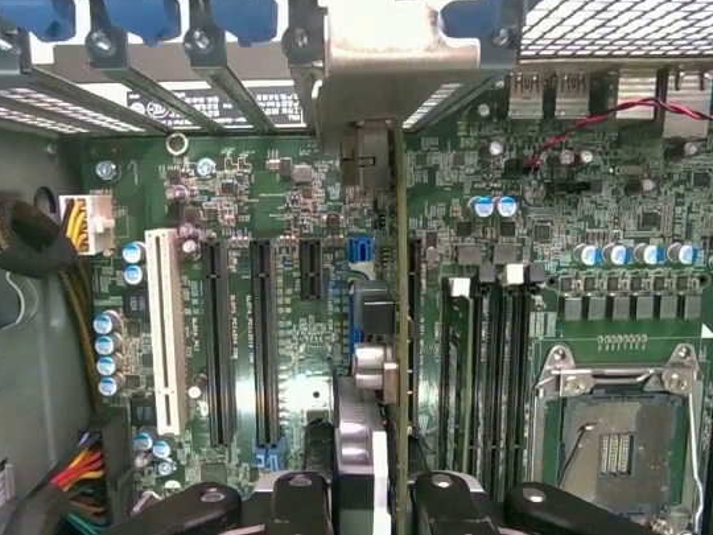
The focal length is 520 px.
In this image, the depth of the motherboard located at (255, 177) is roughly eight inches.
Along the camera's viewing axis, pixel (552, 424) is nine inches out.
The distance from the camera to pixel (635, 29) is six inches.
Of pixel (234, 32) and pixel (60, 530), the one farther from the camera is pixel (60, 530).
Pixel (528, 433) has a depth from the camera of nine inches.
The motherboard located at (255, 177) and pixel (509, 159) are four inches apart.
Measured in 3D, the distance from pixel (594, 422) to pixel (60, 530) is nine inches.
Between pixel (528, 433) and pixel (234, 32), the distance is eight inches.
